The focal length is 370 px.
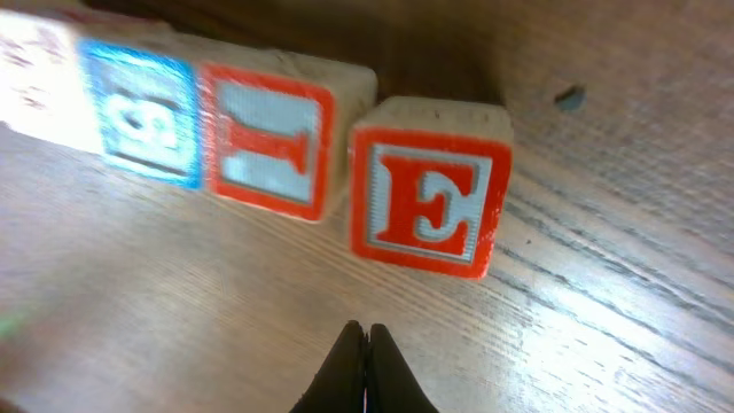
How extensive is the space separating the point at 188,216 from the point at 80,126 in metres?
0.051

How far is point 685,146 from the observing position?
8.2 centimetres

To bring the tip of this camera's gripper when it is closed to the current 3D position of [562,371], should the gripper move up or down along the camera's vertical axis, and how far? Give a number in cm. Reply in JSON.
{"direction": "down", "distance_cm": 1.8}

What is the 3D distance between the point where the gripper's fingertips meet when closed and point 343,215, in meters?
0.039

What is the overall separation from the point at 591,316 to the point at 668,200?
0.038 meters

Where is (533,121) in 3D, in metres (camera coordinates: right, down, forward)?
(0.041, -0.020, 0.088)

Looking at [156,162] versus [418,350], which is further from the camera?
[418,350]

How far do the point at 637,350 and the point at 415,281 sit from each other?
0.066 metres

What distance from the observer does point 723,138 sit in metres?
0.079

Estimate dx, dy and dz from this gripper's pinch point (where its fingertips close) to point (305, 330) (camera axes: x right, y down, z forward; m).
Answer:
(-0.022, 0.014, 0.049)

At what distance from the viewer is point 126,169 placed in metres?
0.092

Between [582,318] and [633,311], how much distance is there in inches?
0.51

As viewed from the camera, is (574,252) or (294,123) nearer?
(294,123)

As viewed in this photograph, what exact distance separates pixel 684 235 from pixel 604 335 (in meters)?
0.036

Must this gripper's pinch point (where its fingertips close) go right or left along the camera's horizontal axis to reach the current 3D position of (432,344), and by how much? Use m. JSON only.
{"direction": "right", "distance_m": 0.024}

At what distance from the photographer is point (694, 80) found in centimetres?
7.6

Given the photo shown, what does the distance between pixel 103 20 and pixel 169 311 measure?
12.0cm

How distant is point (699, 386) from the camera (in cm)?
10.5

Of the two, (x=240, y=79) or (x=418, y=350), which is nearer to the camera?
(x=240, y=79)

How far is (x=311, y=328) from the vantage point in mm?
142

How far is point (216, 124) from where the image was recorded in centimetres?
7.9

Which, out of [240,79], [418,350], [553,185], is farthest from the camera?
[418,350]

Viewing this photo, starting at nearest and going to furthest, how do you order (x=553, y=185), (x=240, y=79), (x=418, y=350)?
(x=240, y=79) < (x=553, y=185) < (x=418, y=350)

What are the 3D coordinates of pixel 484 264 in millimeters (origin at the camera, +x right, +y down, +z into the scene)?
(24, 12, 74)

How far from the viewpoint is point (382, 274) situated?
0.121 meters

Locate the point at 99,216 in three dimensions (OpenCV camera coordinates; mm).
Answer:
(-108, 4, 151)

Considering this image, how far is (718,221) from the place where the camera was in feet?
0.282
